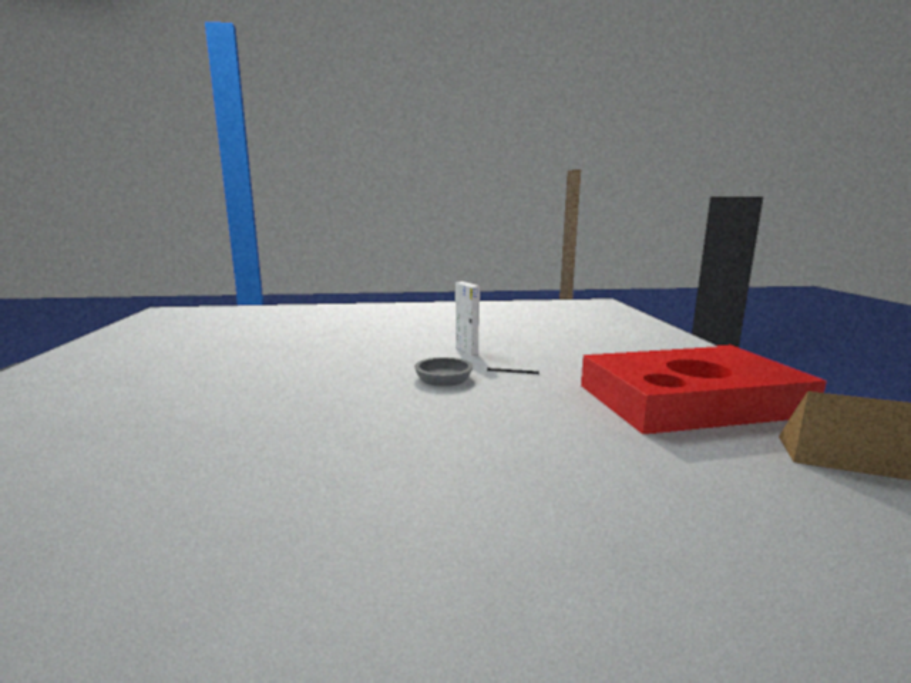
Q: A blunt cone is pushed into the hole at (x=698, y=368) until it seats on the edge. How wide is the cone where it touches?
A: 0.053 meters.
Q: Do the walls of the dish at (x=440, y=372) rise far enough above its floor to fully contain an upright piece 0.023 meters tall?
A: No.
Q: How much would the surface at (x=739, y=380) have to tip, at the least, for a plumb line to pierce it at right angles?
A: 0°.
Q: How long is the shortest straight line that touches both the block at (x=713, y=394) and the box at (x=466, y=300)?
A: 0.138 meters.
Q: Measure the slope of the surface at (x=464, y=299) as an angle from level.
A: 90°.
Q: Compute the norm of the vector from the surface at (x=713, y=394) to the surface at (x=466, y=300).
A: 0.277 meters.
